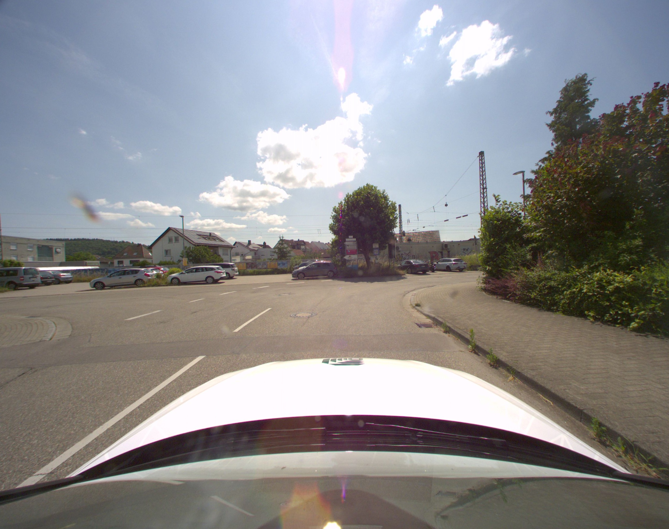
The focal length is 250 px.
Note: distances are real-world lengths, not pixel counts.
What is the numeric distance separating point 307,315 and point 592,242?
7480mm

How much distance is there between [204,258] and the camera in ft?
157

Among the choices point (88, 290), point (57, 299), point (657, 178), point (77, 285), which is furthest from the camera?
point (77, 285)

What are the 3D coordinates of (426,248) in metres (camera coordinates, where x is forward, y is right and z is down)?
(32.50, 11.37, -1.83)

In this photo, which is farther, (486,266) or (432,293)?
(432,293)

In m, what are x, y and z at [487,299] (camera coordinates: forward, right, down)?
(8.52, 5.06, 1.23)

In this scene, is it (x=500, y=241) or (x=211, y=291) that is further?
(x=211, y=291)

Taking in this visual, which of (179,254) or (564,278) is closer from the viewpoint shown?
(564,278)

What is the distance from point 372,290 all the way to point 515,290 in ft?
23.6

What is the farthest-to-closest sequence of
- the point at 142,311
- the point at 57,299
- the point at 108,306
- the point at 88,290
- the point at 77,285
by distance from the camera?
the point at 77,285, the point at 88,290, the point at 57,299, the point at 108,306, the point at 142,311

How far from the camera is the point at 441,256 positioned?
32865mm

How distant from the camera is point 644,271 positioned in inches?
173

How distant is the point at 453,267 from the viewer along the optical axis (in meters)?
26.1

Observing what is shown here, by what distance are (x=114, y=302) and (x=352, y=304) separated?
13.0 m

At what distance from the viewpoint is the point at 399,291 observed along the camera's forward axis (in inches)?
513

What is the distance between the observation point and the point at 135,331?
22.0 ft

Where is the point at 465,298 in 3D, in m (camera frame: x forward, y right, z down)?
(9.20, 4.64, 1.27)

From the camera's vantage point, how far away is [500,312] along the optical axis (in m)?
6.32

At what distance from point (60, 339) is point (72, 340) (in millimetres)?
359

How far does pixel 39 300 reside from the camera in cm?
1500

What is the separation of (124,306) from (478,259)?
16245 mm

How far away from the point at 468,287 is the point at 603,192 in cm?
716

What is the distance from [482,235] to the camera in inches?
423
